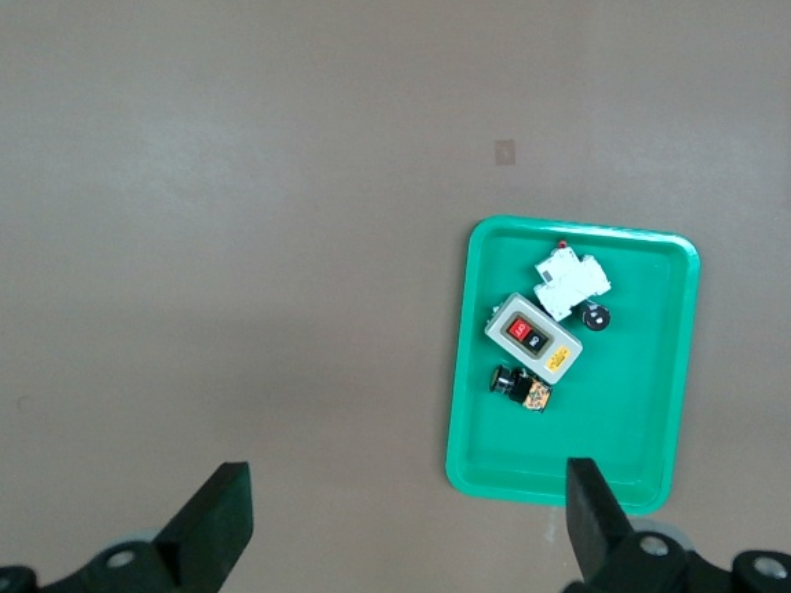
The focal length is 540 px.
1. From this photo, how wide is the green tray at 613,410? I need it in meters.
Around 0.264 meters
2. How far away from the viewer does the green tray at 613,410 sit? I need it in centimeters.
Around 64.0 centimeters
